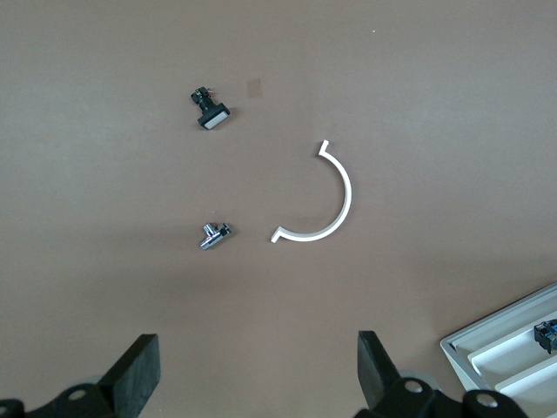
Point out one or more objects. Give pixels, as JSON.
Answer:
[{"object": "white half-ring", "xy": [348, 193]}]

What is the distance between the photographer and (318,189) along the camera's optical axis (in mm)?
586

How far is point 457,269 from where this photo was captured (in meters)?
0.60

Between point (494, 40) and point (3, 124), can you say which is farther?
point (3, 124)

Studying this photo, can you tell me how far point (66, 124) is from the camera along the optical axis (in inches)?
23.04

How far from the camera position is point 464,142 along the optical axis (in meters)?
0.57

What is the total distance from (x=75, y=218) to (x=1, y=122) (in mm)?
207

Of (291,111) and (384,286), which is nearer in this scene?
(291,111)

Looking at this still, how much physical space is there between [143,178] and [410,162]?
46.5 centimetres

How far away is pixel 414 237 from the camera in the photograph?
0.59 metres

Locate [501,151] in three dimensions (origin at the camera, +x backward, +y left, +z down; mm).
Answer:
(-566, -374, -103)

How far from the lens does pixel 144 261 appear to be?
61.6 centimetres

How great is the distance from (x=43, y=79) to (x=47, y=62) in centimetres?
3.0

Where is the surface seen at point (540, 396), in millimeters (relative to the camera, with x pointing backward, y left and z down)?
(-447, -344, 244)

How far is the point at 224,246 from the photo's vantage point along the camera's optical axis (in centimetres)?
60.7

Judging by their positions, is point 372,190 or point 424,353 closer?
point 372,190

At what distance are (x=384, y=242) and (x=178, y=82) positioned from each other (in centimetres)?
44.9

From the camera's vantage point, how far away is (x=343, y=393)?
2.093ft
